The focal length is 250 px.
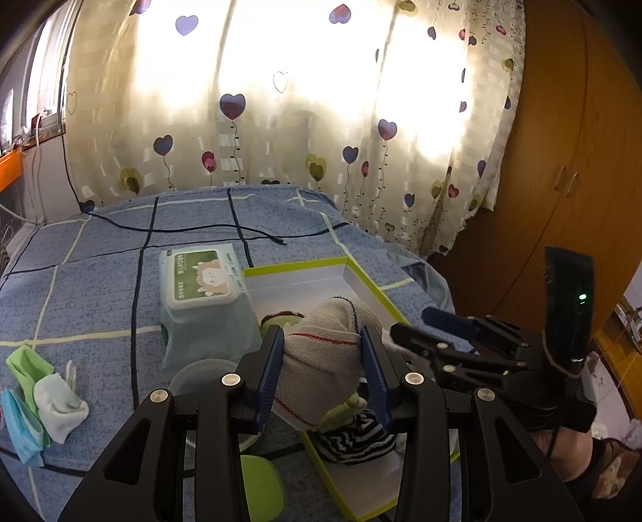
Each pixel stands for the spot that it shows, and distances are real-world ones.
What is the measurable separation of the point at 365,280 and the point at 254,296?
14.4 centimetres

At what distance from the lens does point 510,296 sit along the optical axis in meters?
0.735

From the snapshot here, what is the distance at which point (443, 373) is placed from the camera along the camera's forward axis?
0.122 meters

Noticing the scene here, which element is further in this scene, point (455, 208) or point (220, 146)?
point (455, 208)

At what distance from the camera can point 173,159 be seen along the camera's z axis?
431 mm

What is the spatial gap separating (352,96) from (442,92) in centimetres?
33.0

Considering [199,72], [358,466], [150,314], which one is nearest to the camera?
[358,466]

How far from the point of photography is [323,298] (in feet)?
1.052

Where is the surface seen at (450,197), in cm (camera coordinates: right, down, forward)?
(48.2, -26.5, 79.2)

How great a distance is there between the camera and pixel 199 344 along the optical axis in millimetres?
176

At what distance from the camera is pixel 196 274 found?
0.213m

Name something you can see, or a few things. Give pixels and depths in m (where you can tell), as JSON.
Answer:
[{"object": "blue bedspread", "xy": [80, 289]}, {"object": "rolled beige sock", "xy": [321, 353], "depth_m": 0.112}, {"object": "green-rimmed white box", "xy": [297, 273], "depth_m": 0.324}, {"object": "black cable", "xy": [193, 229]}]

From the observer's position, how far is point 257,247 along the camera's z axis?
0.377 meters

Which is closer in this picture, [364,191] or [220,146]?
[220,146]

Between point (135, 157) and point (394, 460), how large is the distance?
652mm

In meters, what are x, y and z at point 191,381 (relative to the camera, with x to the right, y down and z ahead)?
(-0.089, 0.078, 0.142)

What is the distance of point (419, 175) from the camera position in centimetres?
71.9

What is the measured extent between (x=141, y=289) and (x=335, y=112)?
0.558 m
